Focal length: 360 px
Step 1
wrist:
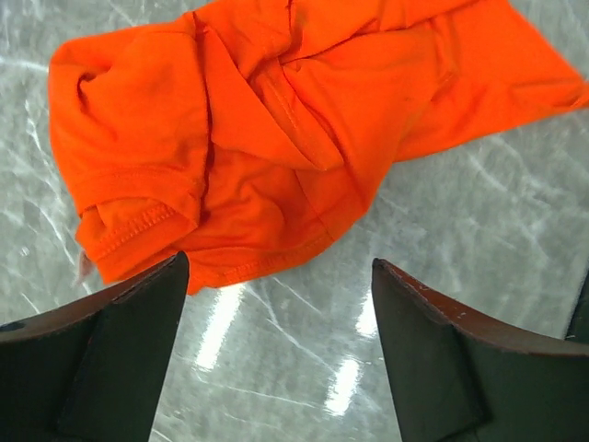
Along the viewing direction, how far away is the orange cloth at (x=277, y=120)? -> 24.7 cm
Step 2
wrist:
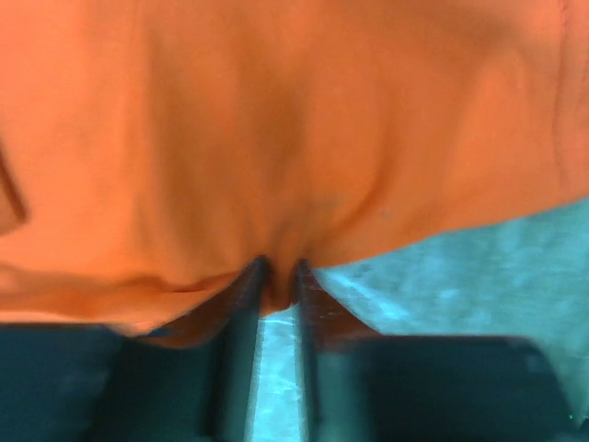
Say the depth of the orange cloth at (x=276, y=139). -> 13.0 cm
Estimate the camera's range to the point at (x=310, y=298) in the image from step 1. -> 28.6 cm
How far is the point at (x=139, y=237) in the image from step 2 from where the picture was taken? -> 14.0 cm
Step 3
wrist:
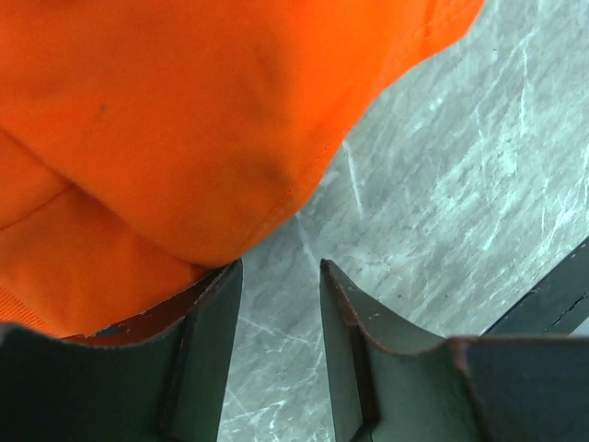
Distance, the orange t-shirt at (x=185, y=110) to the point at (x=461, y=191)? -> 15.3 cm
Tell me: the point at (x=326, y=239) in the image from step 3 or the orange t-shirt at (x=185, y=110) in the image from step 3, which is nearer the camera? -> the orange t-shirt at (x=185, y=110) in the image from step 3
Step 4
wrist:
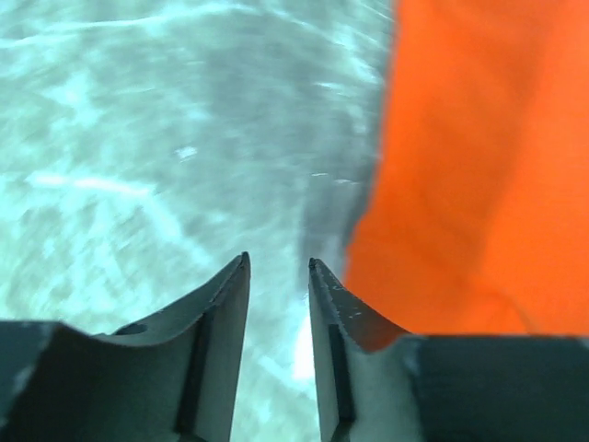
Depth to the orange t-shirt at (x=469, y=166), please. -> 18.8 cm
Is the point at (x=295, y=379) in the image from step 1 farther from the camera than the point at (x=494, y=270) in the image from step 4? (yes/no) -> yes
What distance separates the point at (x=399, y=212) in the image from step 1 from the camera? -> 28.8 cm
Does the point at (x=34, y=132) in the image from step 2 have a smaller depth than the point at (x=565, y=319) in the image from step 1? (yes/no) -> yes
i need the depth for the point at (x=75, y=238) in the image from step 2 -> 14.1 cm
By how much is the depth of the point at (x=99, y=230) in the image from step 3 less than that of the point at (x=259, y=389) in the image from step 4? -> 12.0 cm
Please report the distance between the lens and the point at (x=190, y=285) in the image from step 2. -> 14.8 cm
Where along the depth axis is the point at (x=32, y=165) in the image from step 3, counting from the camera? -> 9.8 cm
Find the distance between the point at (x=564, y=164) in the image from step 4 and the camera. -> 18.1 cm
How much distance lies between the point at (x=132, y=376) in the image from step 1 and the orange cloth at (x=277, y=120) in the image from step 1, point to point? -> 18.9 cm
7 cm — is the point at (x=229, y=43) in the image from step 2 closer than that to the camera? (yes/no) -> no
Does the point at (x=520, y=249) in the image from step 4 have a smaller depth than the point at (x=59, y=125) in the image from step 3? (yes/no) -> no
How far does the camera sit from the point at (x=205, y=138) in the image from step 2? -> 13.0 cm
